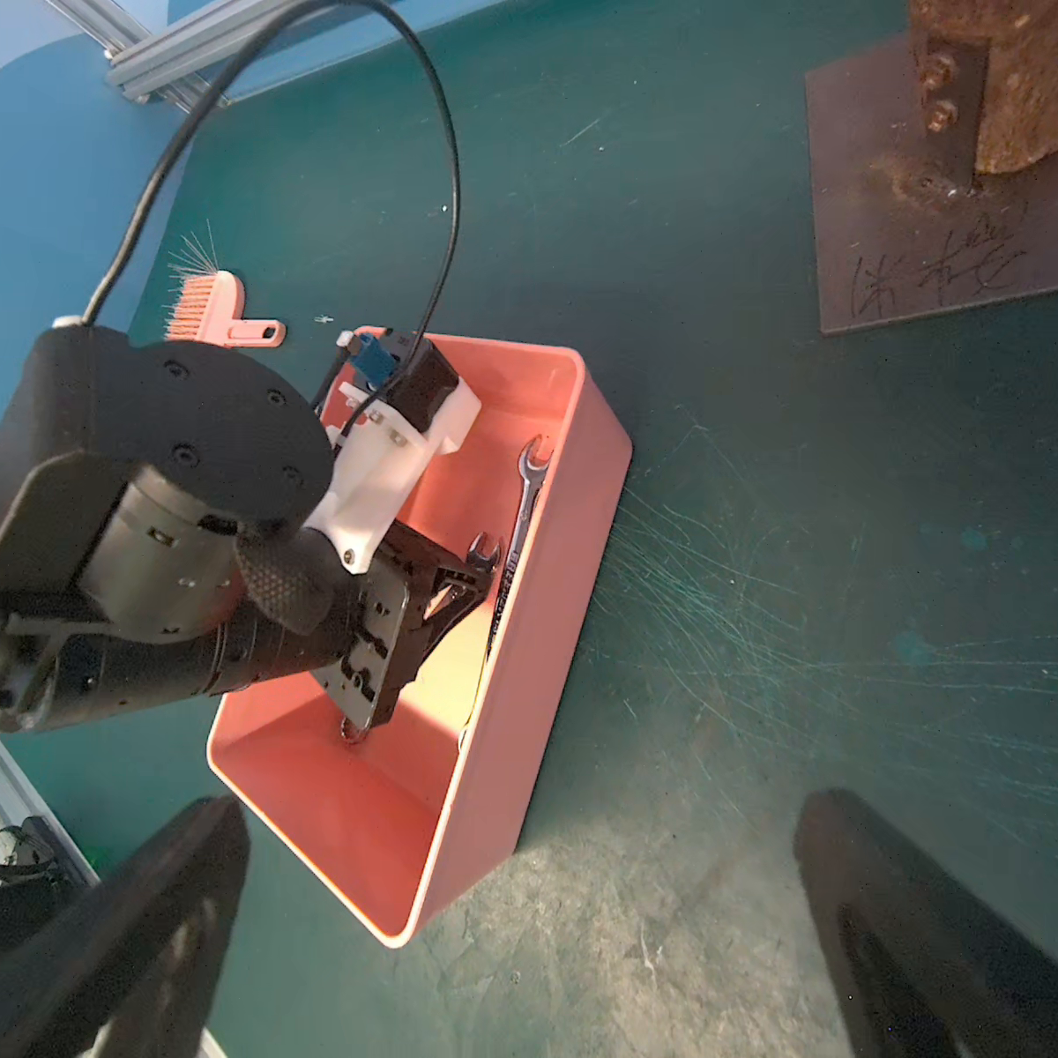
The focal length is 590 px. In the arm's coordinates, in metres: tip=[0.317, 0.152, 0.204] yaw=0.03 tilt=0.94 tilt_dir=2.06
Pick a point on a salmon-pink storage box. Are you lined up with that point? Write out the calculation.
Salmon-pink storage box: pixel (398, 813)
Spot straight below the gripper: (743, 783)
Error right in the image: about -0.173 m
Error up in the image: about -0.019 m
Image right, in the arm's axes = (cos(yaw), sin(yaw)) = (cos(0.03), sin(0.03)) = (1.000, 0.030)
Image up, in the arm's axes = (-sin(yaw), cos(yaw)) = (-0.030, 1.000)
Move = error right * image right + error up * image up = -0.173 * (1.000, 0.030) + (-0.019) * (-0.030, 1.000) = (-0.172, -0.024) m
New position = tip + move = (0.317, 0.152) + (-0.172, -0.024) = (0.145, 0.128) m
Length of the move = sqrt((-0.172)^2 + (-0.024)^2) = 0.174 m
Lined up (within 0.02 m)? 0.174 >= 0.02, so no
